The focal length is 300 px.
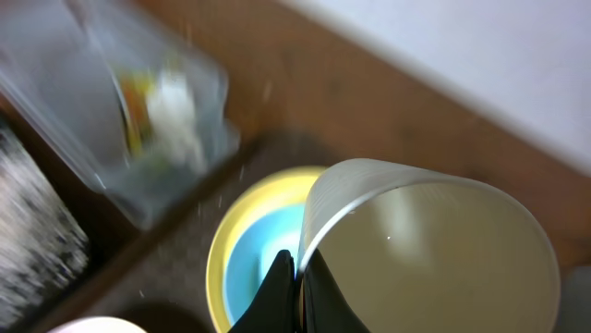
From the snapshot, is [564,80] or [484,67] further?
[484,67]

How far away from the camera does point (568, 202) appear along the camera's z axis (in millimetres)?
329

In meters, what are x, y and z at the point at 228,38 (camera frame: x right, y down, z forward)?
(-0.096, -0.190, 0.448)

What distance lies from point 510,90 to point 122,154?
450mm

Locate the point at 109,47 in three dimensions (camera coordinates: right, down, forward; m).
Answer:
(-0.258, -0.165, 0.417)

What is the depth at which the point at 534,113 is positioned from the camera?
13.39 inches

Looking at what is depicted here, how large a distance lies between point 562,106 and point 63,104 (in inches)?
22.72

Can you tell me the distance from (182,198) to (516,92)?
0.389m

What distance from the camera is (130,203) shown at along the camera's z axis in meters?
0.305

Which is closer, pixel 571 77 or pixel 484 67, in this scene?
pixel 571 77

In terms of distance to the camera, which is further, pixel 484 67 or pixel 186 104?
pixel 484 67

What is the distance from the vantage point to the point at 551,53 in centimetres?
29.3

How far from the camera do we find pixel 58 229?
0.295 metres

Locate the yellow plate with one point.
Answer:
(223, 259)

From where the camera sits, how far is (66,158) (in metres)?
0.333

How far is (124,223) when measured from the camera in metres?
0.301

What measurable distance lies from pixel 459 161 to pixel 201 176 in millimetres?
295

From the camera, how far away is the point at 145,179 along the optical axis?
12.12 inches
